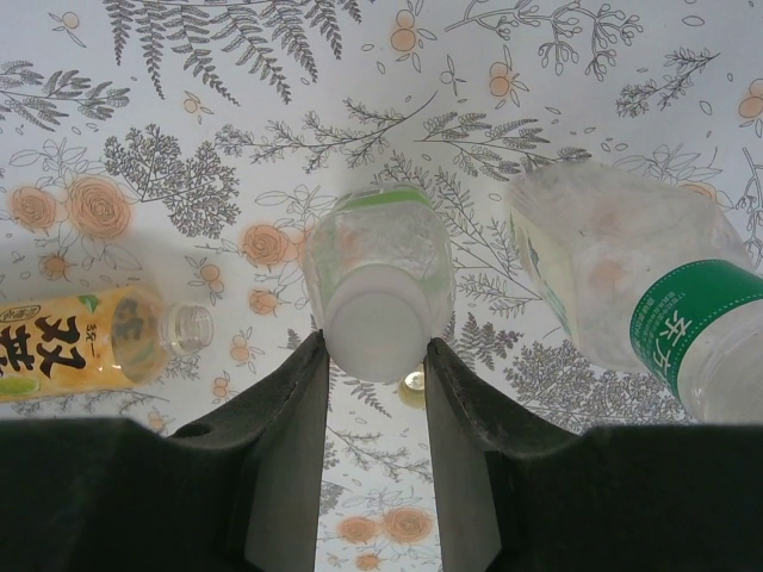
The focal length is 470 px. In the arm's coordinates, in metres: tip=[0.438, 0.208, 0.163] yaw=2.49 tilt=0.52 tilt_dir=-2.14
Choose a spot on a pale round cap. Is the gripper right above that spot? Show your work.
Pale round cap: at (377, 328)
Where the gripper would land: (378, 344)
Error right in the image ≈ 0.000 m
Error up in the image ≈ 0.006 m
Image right, in the arm's axes = (cos(yaw), sin(yaw)) = (cos(2.49), sin(2.49)) = (-0.795, 0.606)
Image up, in the arm's axes = (-sin(yaw), cos(yaw)) = (-0.606, -0.795)
Move = error right · image right + error up · image up = 0.000 · (-0.795, 0.606) + 0.006 · (-0.606, -0.795) = (-0.004, -0.005) m
Goal = tip + move = (0.438, 0.208) + (-0.004, -0.005) = (0.434, 0.203) m
Distance to move = √((-0.004)² + (-0.005)²) = 0.006 m
Lined up (within 0.02 m)? 0.006 < 0.02, so yes
